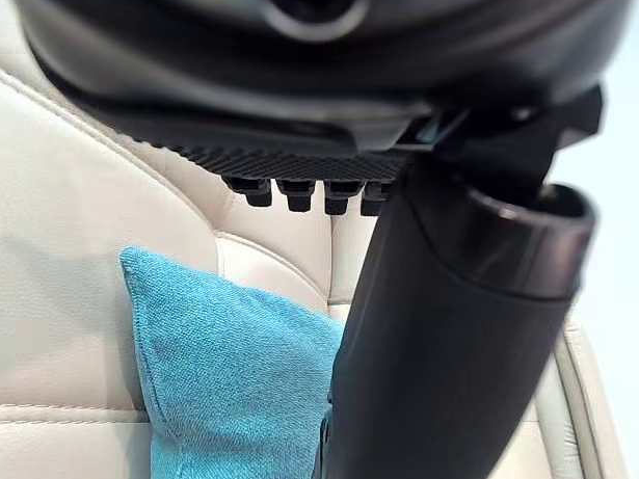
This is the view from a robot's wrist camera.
Q: What's the z-distance of the spot at (273, 421) from the camera? Roughly is fine. Tell me briefly.
A: Close to 20 centimeters.
Q: If I'm looking through this camera, how far away is the spot at (470, 32)? Roughly is fine. Tell me briefly.
A: I'd say 4 centimeters.
Q: Which of the spot at (326, 288) and the spot at (197, 339) is at the greater distance from the camera? Tell me briefly.
A: I think the spot at (326, 288).
Q: Could you estimate how far the spot at (16, 451) is from the camera? Roughly is fine. Tell me briefly.
A: The spot at (16, 451) sits about 16 centimeters away.
Q: From where this photo was taken, how far away is the spot at (310, 446)? Roughly is fine. Tell me briefly.
A: I'd estimate 20 centimeters.
